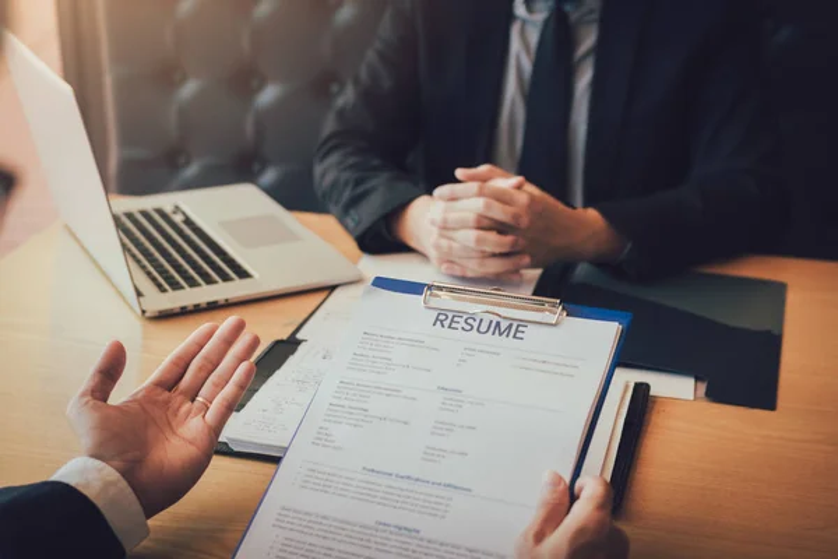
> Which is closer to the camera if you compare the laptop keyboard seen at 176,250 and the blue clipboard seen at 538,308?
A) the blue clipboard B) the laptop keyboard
A) the blue clipboard
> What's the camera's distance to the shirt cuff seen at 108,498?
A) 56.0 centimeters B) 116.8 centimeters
B) 116.8 centimeters
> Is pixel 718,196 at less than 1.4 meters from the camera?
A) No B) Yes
A) No
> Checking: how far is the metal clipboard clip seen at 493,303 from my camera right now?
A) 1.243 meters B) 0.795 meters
A) 1.243 meters
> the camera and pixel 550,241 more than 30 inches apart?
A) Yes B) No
A) Yes
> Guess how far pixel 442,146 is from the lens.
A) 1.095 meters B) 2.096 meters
B) 2.096 meters
